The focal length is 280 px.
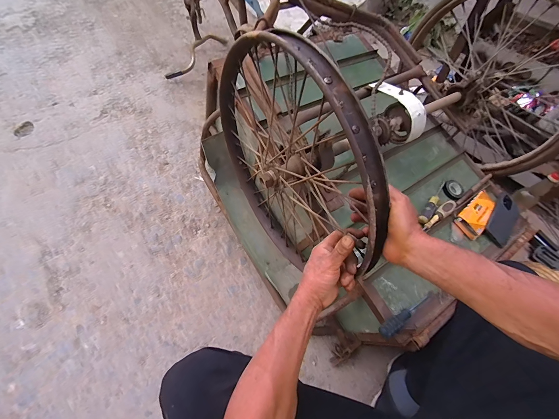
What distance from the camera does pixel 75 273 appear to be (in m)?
0.943

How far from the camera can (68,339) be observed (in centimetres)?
82.7

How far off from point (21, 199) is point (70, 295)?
1.622 feet

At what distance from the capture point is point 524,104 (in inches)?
59.86

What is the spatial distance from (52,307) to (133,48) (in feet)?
5.187

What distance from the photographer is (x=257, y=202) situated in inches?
32.67

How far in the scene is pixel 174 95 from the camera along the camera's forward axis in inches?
59.04

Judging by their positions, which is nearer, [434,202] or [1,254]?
[434,202]

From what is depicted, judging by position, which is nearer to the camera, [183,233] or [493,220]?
[493,220]

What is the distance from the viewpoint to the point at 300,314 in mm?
434

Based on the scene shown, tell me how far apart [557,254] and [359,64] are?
1131 millimetres

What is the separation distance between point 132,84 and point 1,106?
24.08 inches

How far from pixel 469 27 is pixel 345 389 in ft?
3.715

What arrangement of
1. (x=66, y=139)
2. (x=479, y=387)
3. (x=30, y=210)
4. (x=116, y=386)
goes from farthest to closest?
1. (x=66, y=139)
2. (x=30, y=210)
3. (x=116, y=386)
4. (x=479, y=387)

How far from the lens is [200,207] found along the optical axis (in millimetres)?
1116

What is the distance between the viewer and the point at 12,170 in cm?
117.5

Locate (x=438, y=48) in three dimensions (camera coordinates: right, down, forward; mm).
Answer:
(1161, -1177, 2022)

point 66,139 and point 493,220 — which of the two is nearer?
point 493,220

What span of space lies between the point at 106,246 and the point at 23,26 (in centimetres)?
188.6

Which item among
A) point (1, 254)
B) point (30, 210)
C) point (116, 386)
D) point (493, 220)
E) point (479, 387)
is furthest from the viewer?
point (30, 210)

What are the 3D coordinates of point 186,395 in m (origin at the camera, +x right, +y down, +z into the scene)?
(-0.133, 0.264, 0.400)

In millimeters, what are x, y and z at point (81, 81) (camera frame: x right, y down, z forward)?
(-1083, -703, 1537)

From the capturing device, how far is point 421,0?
6.534 feet
